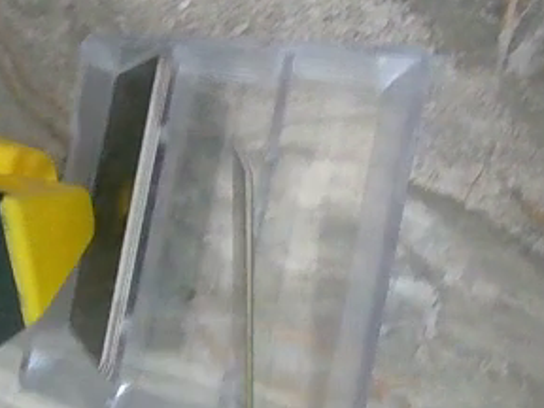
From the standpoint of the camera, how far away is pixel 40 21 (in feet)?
0.881

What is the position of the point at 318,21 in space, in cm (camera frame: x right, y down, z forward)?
(1.4, -5.8, 23.5)

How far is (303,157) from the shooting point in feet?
0.765

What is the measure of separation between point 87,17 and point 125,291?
102 mm

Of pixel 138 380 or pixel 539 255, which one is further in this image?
pixel 138 380

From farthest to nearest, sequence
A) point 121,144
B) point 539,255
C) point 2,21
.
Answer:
point 2,21 > point 121,144 > point 539,255

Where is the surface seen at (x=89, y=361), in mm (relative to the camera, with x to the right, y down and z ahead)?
(-63, 54, 251)

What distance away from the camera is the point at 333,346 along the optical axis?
22.5 centimetres

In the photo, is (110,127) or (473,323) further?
(110,127)

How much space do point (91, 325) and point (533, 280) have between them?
0.438 feet

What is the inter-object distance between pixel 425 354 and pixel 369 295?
0.024 m

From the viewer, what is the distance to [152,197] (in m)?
0.241

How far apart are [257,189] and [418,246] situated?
53 millimetres

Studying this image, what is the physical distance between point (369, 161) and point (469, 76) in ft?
0.126

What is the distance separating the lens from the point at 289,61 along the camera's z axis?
0.237 m

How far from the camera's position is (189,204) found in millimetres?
244

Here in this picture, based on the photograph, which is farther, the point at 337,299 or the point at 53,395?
the point at 53,395

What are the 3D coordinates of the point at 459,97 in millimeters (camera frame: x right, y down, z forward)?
(55, -31, 220)

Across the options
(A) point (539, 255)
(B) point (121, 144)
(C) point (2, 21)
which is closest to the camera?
(A) point (539, 255)

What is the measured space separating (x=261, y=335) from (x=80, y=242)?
0.213 ft

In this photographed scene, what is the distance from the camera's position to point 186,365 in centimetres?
24.0

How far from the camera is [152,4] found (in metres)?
0.255

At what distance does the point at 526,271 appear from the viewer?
0.210m
